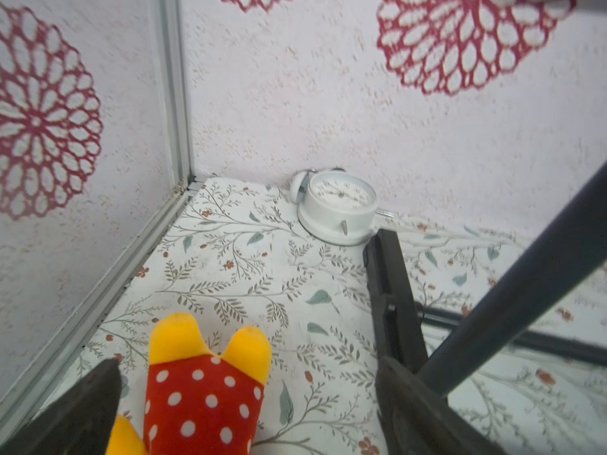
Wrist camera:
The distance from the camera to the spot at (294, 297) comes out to 312 mm.
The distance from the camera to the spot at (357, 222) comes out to 377 mm.
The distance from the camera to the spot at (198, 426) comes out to 155 mm.
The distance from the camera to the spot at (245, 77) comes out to 402 mm.
